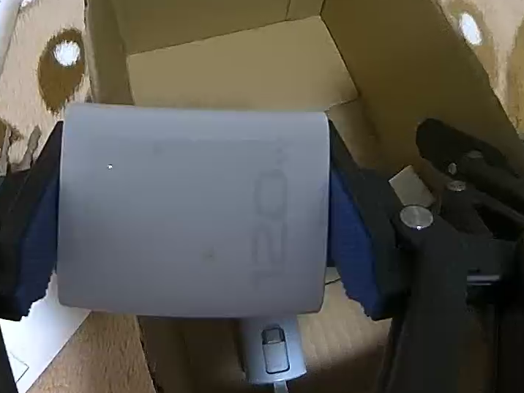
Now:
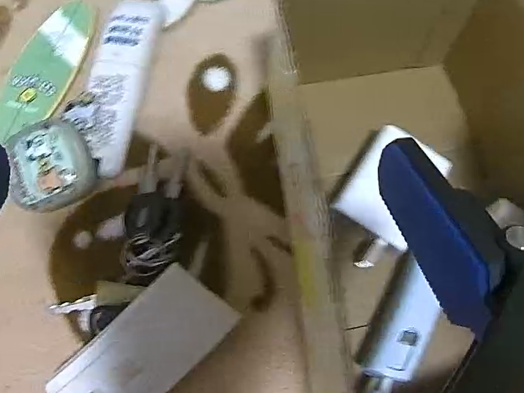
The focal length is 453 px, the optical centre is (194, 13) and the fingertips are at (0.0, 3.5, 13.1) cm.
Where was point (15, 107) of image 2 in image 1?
out of view
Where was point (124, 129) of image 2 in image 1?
out of view
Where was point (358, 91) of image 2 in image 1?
[223, 50]
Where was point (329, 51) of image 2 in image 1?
[171, 9]
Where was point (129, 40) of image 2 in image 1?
out of view
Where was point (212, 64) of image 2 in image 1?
[63, 39]
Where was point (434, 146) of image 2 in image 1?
[313, 104]
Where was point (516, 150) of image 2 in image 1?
[400, 101]
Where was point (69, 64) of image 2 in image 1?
out of view
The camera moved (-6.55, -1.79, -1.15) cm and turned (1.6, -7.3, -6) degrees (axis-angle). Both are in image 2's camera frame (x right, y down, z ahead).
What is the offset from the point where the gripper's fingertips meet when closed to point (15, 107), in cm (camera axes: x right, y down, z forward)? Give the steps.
In image 1: out of view, so can't triangulate
Estimated depth ≈ 30.9 cm
Right of the camera ≈ -13.2 cm
Down from the camera ≈ 7.0 cm
From the fingertips = (right, down, depth) - fingertips = (-13.2, 7.0, 30.9) - (0.0, 3.5, 13.1) = (-13.2, 3.5, 17.8) cm
Between the fingers? no
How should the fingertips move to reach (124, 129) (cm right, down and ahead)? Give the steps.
In image 1: out of view, so can't triangulate
Estimated depth ≈ 29.1 cm
Right of the camera ≈ -4.7 cm
Down from the camera ≈ 7.7 cm
From the fingertips = (right, down, depth) - fingertips = (-4.7, 7.7, 29.1) - (0.0, 3.5, 13.1) = (-4.7, 4.2, 16.0) cm
Between the fingers? no
